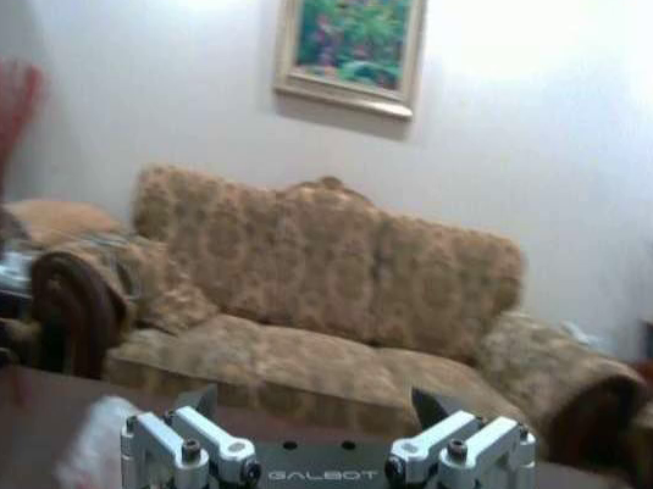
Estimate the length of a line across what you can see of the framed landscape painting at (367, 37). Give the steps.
Physical size ~ 75.7 cm
Edge pixels: (280, 28), (419, 43)
Size in the image = sqrt((419 - 280)**2 + (43 - 28)**2) = 140 px
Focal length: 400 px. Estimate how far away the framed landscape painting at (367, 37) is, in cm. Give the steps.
Distance from the camera = focal length * physical size / size in the image = 400 * 75.7 / 140 = 216.3 cm
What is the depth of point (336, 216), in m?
2.01
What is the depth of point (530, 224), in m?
2.28
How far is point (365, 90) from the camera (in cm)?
222.2
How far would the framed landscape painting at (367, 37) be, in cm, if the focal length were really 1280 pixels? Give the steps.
Distance from the camera = focal length * physical size / size in the image = 1280 * 75.7 / 140 = 692.1 cm
